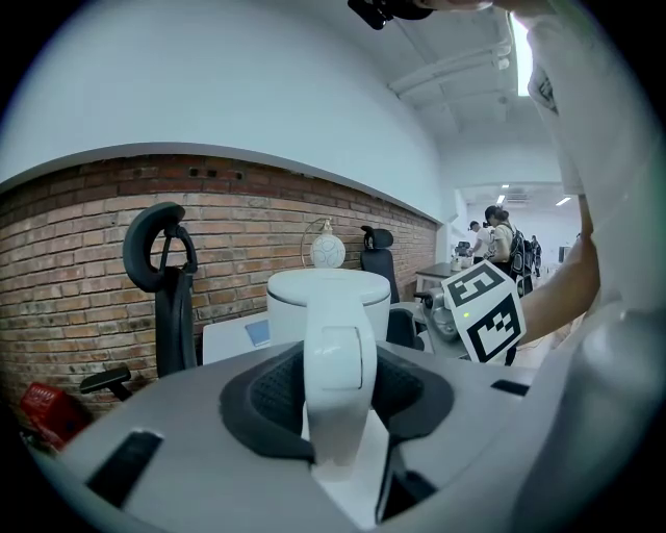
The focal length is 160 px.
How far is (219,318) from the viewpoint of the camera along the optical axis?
606 millimetres

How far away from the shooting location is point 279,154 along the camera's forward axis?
575 mm

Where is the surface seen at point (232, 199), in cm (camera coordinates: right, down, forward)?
(-46.4, -30.2, 60.6)

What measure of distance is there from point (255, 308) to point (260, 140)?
772 millimetres

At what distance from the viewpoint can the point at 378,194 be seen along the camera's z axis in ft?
3.67

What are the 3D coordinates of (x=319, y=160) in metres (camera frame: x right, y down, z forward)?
(-0.076, -0.535, 0.709)

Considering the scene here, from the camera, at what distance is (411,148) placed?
1.38 metres

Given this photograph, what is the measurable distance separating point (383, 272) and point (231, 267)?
893mm

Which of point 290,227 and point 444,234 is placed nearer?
point 290,227

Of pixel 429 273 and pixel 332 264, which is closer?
pixel 332 264

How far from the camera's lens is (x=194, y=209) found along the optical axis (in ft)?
1.66

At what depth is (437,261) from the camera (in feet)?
8.20

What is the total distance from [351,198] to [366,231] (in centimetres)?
29.2

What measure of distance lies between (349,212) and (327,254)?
63.9cm

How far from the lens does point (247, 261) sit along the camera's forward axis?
68.1cm

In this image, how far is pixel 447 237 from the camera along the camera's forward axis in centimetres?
232.5

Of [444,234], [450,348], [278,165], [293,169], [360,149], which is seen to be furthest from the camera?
[444,234]
